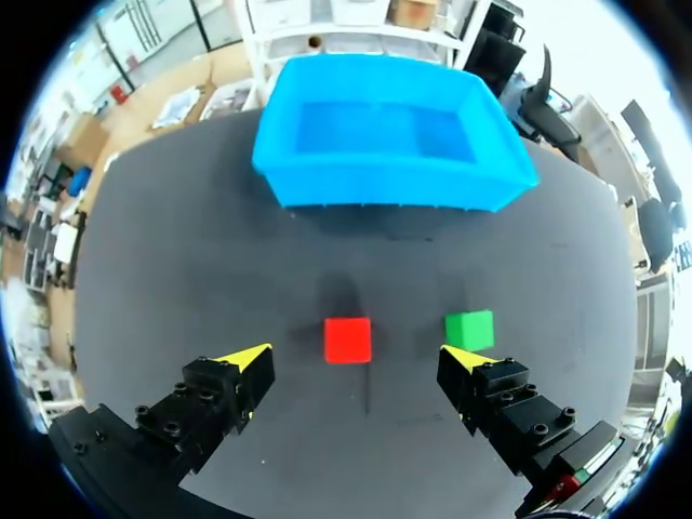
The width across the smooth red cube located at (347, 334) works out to 30 mm.
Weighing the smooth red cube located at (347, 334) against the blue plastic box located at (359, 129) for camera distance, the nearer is the smooth red cube.
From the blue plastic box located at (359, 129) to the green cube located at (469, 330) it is 226 mm.
